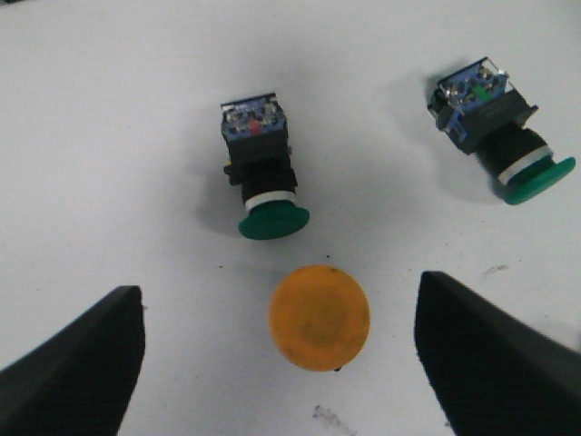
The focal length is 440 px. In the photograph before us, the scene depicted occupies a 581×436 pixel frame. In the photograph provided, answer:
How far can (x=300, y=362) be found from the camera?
16.6 centimetres

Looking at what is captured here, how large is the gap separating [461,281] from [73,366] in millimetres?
211

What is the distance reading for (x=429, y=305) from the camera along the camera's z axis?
0.344 feet

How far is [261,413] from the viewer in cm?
22.7

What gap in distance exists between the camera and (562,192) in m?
0.255

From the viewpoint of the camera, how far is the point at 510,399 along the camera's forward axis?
0.243 ft

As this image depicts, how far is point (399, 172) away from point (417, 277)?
6.1 centimetres

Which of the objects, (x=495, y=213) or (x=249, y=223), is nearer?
(x=249, y=223)

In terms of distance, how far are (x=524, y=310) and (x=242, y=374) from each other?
0.152m

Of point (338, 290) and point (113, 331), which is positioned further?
point (338, 290)

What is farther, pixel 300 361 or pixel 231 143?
pixel 231 143

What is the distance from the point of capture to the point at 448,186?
0.257 m

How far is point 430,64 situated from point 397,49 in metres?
0.023

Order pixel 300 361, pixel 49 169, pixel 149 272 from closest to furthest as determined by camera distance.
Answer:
pixel 300 361 → pixel 149 272 → pixel 49 169

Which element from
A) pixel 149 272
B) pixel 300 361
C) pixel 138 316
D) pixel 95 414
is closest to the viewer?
pixel 95 414

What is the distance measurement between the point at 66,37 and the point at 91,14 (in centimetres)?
2.3

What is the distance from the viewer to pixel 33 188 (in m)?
0.267

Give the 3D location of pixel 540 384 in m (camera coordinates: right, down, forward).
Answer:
(0.038, 0.028, 0.067)

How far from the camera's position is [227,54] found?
0.948 feet

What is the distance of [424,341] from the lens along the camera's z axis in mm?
107

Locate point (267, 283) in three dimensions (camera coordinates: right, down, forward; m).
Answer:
(-0.013, 0.047, 0.245)

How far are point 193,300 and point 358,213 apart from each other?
0.104m

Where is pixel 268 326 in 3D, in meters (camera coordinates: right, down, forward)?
(-0.012, 0.069, 0.239)
